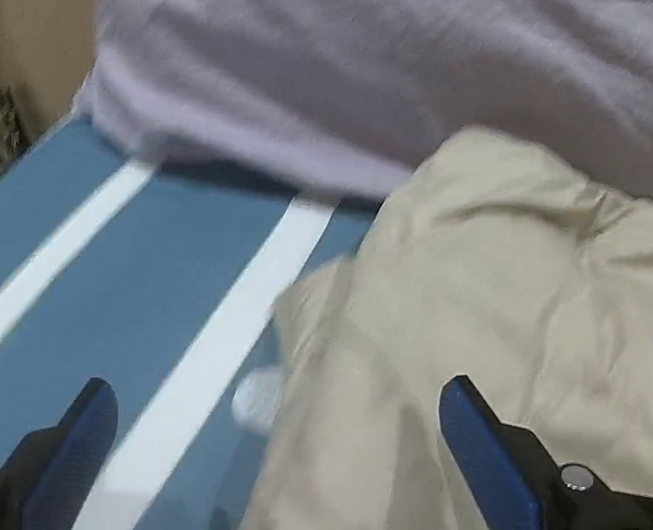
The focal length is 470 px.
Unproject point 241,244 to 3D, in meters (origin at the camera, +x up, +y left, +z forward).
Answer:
(0.011, 0.046, 0.249)

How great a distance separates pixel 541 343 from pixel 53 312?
9.44 inches

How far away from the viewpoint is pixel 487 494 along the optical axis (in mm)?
83

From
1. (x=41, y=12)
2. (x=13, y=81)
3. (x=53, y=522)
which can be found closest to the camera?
(x=53, y=522)

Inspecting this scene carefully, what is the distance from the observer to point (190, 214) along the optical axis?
26.1 cm

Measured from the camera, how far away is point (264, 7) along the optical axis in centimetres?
22.8

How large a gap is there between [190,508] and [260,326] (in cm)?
9.1

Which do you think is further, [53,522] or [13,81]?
[13,81]

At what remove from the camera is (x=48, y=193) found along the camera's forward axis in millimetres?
270

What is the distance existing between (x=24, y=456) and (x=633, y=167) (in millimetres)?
289

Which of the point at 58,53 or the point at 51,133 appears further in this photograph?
the point at 58,53

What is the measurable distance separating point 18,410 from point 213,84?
0.21 metres

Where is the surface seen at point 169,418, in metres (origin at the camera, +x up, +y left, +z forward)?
(-0.068, 0.067, 0.186)

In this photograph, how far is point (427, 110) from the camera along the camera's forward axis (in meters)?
0.24

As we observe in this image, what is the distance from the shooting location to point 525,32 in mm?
193

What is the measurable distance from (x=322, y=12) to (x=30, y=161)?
239 millimetres

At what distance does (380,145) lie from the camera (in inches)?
10.40

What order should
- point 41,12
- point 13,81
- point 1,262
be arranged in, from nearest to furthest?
point 1,262
point 41,12
point 13,81

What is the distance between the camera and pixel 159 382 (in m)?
0.20

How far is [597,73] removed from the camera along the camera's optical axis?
19.0cm

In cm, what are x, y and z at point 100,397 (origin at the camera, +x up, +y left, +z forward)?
(-3.1, 5.1, 9.4)

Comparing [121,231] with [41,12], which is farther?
[41,12]

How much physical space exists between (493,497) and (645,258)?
20.6 centimetres
